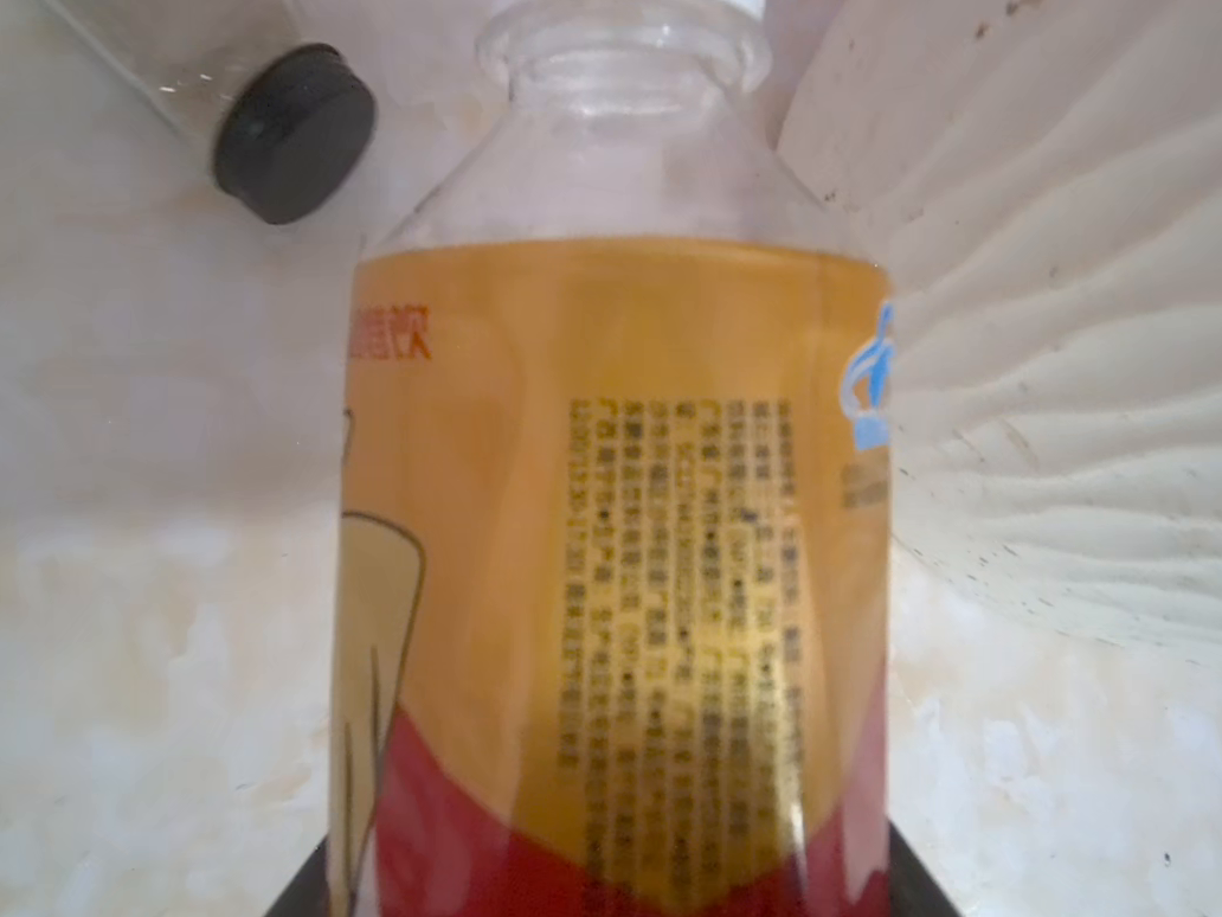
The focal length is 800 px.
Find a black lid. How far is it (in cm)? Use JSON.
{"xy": [296, 129], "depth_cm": 18.5}
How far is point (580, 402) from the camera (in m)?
0.068
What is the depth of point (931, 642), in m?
0.227
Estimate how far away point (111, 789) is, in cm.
18.6
